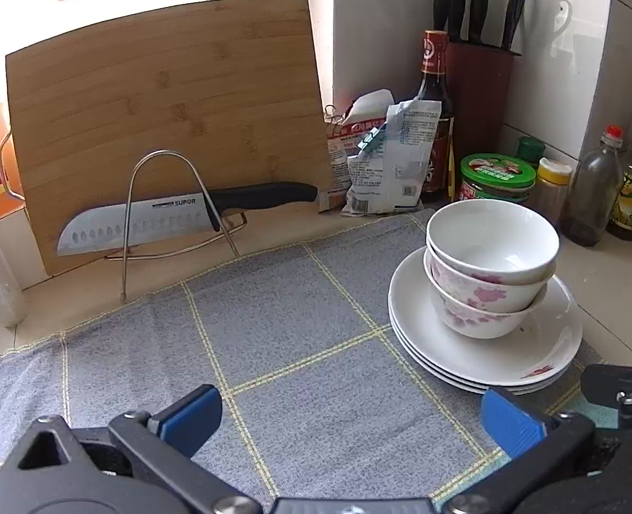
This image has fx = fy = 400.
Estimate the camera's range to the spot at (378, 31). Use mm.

502

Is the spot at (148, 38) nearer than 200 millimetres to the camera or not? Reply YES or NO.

NO

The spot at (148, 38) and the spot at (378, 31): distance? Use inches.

12.4

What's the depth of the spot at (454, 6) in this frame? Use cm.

47.5

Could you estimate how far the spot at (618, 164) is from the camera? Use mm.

400

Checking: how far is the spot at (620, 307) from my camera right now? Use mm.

372

